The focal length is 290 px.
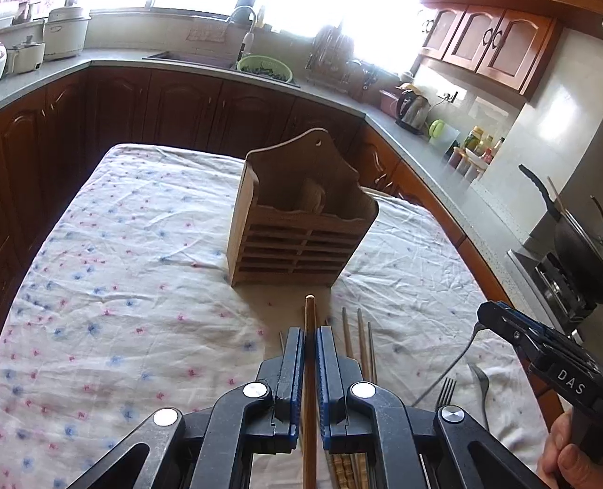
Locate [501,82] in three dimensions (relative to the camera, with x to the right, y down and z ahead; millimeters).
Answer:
(791, -668, 823)

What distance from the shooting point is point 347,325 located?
0.348 metres

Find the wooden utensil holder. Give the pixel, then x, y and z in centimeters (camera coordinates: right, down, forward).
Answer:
[302, 230], at (0.1, -1.4, 30.8)

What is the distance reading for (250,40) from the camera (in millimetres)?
1351

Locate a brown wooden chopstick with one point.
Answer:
(310, 376)

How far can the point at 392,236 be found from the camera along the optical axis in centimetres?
56.5

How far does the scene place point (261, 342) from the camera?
291 millimetres

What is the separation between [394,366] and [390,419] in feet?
0.989

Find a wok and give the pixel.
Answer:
[579, 244]

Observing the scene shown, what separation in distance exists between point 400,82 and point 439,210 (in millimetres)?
1434

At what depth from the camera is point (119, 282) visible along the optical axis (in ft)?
0.912

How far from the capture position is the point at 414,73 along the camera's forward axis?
1813mm

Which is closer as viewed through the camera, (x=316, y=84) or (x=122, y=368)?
(x=122, y=368)

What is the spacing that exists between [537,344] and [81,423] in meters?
0.347

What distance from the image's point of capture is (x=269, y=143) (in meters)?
1.392

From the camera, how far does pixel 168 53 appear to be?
1.298 m

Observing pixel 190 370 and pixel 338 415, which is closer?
pixel 338 415

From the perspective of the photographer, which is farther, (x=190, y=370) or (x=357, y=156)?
(x=357, y=156)

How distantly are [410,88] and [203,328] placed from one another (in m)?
1.911

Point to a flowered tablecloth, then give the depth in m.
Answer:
(132, 291), 0.276 m

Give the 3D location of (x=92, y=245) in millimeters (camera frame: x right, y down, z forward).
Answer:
(-263, -3, 298)
